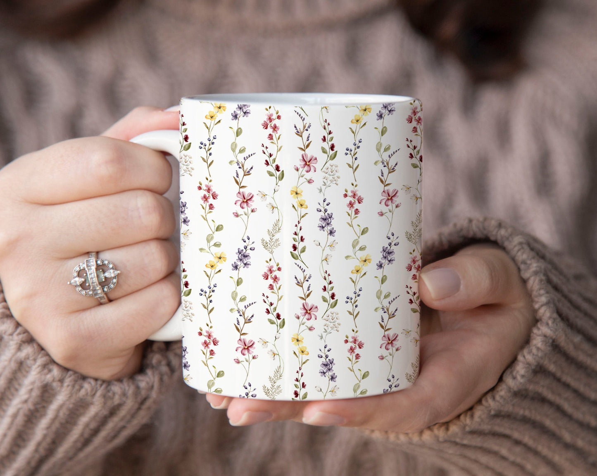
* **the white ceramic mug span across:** 9.3 centimeters
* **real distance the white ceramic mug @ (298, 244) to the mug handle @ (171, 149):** 6.0 centimeters
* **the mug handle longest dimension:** 7.1 centimeters
